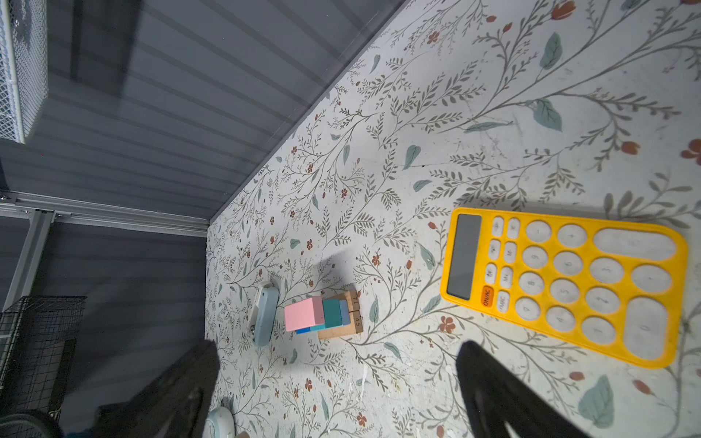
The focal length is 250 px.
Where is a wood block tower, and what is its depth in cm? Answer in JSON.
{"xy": [322, 315], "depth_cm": 28.8}
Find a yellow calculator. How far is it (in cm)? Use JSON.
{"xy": [560, 288], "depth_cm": 18.3}
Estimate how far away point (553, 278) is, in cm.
18.7
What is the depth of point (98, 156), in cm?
53.4
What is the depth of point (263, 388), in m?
0.458
